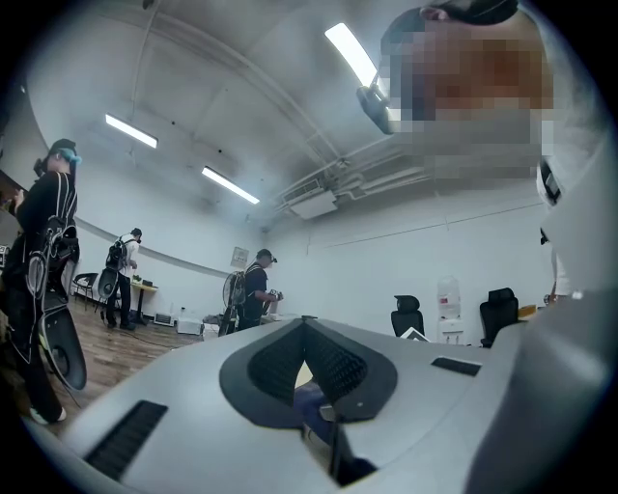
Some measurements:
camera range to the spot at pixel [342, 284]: 255 cm
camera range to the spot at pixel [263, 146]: 228 cm
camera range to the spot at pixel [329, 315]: 249 cm
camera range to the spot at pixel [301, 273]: 324 cm
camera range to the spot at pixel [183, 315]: 264 cm
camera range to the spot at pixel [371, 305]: 210 cm
